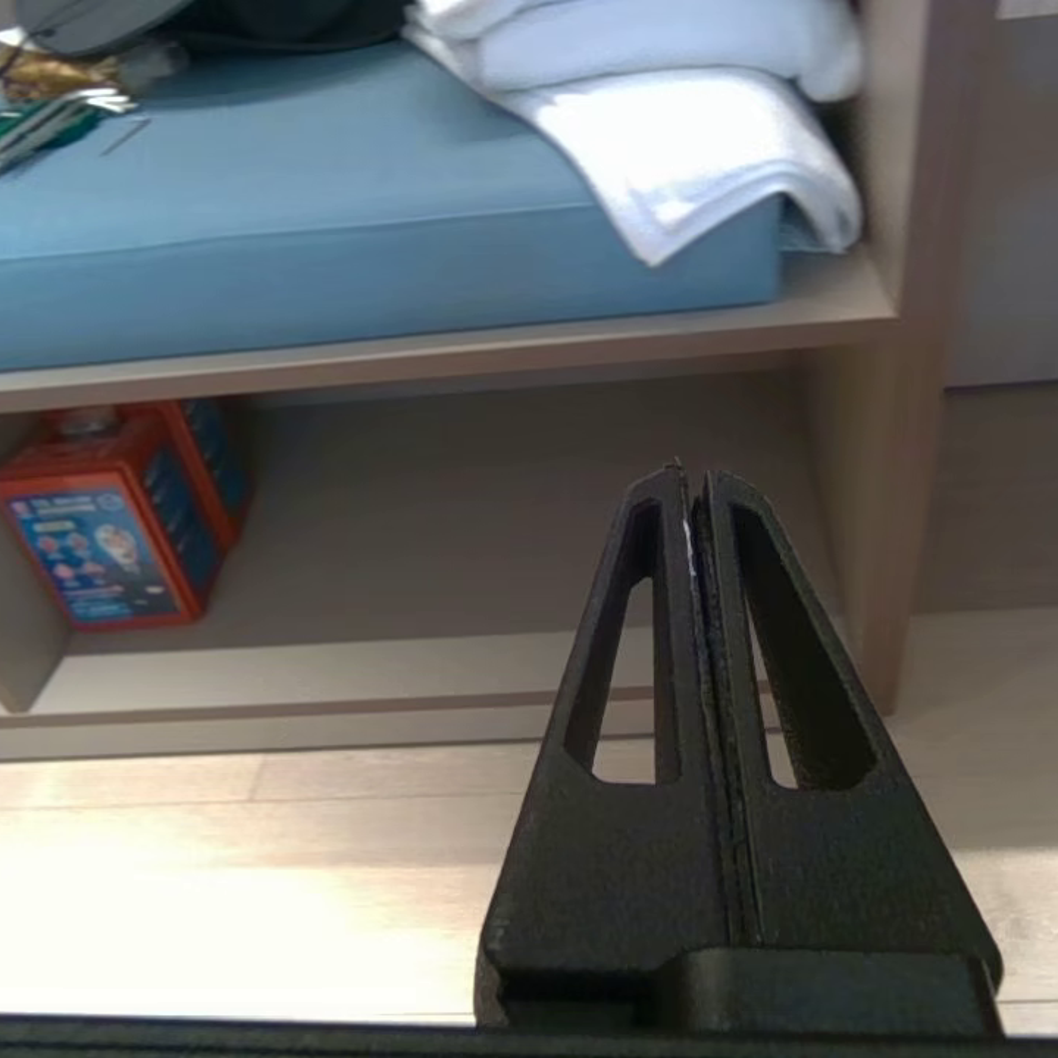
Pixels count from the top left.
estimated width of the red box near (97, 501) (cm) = 15.7
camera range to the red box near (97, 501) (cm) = 86.3
